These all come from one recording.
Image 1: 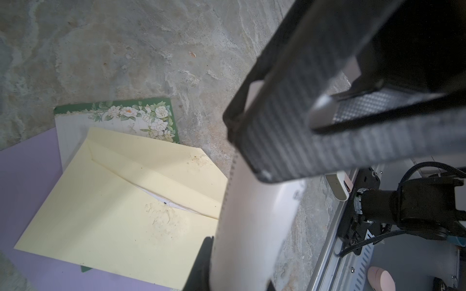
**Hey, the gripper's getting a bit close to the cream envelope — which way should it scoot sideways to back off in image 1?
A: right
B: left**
A

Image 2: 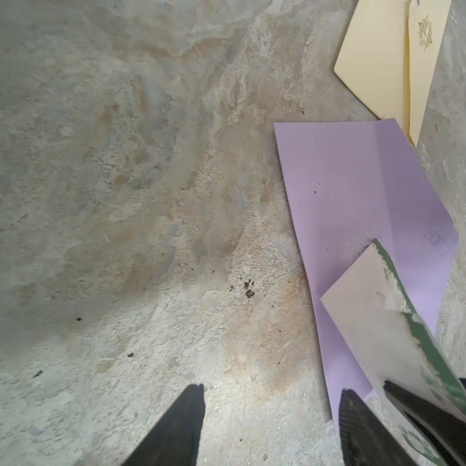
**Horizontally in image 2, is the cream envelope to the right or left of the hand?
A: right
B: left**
A

